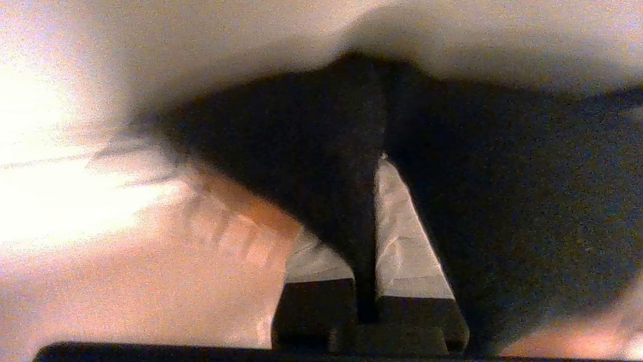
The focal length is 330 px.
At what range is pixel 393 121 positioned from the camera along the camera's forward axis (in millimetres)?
143
